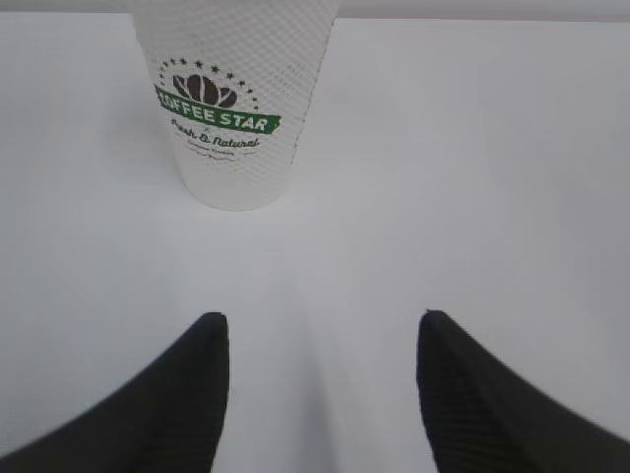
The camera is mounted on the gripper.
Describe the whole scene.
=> A white textured cup with a Coffee Star logo stands on a plain, pale surface, with its top cut off by the edge of the photo. Two dark, blurry gripper fingers reach in from the bottom corners. The rest of the surface is empty.
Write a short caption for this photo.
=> A Coffee Star cup stands on a pale surface in front of two dark gripper fingers.
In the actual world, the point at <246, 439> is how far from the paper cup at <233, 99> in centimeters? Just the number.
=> 12.7
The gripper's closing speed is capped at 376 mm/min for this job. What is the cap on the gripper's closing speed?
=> The closing speed is capped at 376 mm/min.
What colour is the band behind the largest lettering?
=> The band is green.
